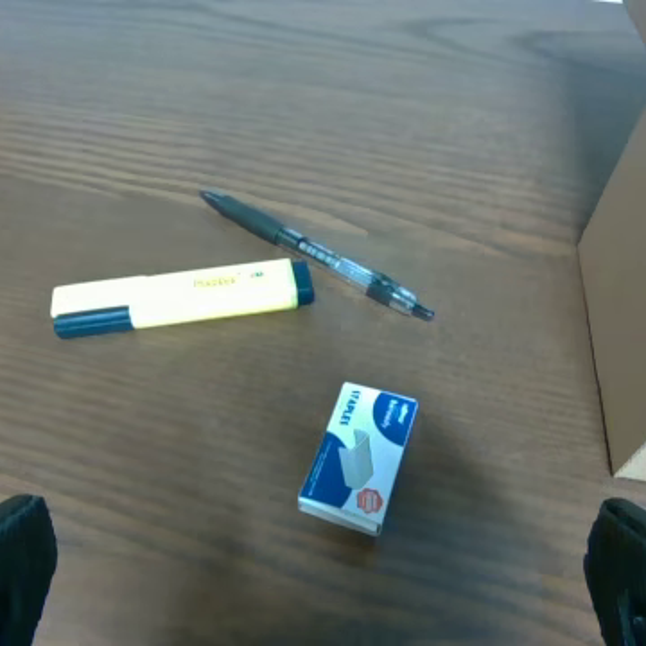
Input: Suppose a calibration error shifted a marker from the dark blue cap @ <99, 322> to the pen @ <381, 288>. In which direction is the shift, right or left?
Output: right
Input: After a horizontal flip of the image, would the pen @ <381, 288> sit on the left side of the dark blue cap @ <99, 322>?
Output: yes
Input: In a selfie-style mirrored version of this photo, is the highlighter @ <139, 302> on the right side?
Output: yes
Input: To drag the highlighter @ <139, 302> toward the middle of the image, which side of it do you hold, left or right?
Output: right
